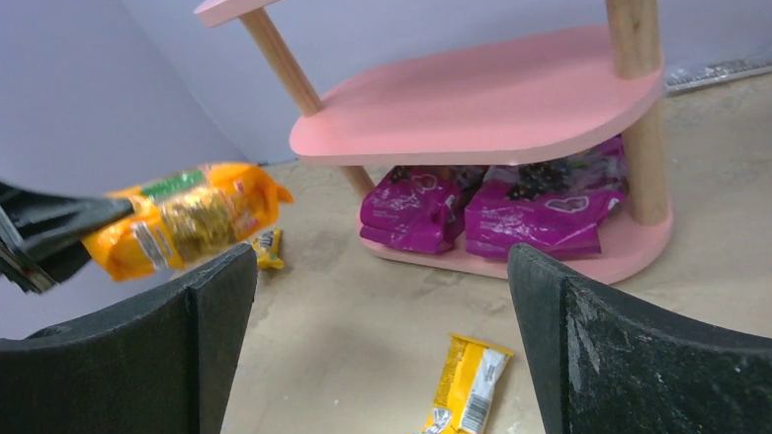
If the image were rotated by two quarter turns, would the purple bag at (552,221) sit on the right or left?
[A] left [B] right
[A]
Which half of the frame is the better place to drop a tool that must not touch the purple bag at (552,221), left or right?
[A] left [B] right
[A]
